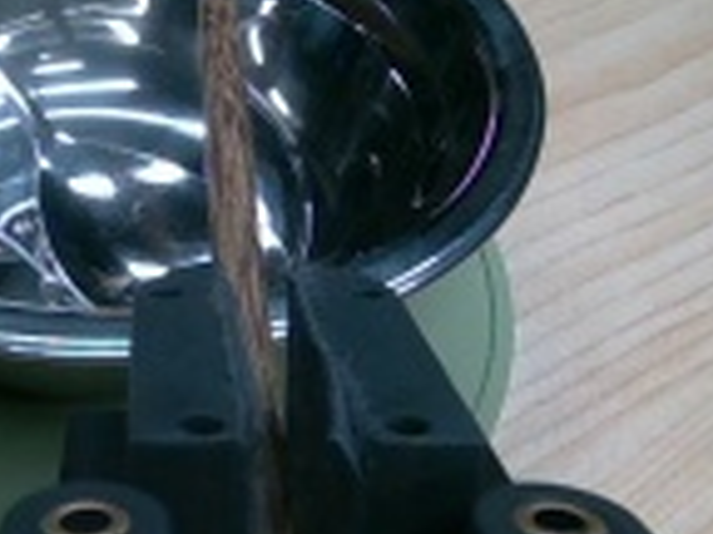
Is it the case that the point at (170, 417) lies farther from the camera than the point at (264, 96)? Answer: No
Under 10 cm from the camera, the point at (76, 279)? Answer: No
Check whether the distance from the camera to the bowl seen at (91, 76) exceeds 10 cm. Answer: Yes
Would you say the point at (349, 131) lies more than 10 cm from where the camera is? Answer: Yes
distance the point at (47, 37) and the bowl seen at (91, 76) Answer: Around 1 cm
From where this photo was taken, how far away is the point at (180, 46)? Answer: Around 20 cm
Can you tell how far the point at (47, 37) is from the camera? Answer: Around 20 cm
